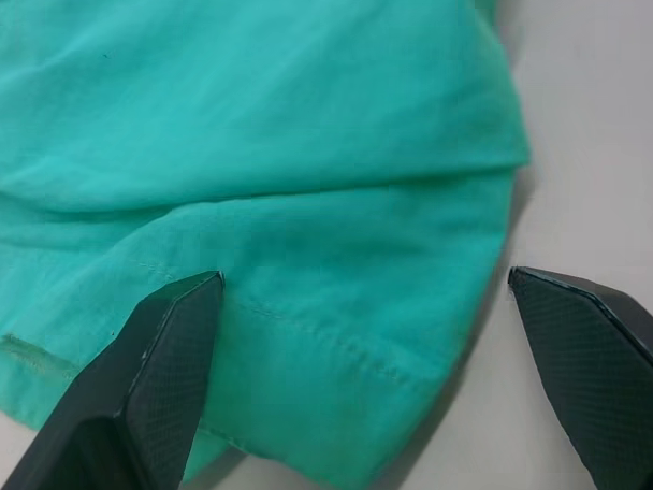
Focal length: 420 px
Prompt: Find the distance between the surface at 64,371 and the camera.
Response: About 11.0 cm from the camera.

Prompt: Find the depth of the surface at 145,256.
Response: 10.6 cm, roughly.

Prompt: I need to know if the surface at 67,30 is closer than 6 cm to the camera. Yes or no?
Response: no

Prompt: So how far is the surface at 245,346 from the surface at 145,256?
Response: About 3.5 cm.

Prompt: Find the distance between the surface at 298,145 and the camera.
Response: Close to 9.9 cm.

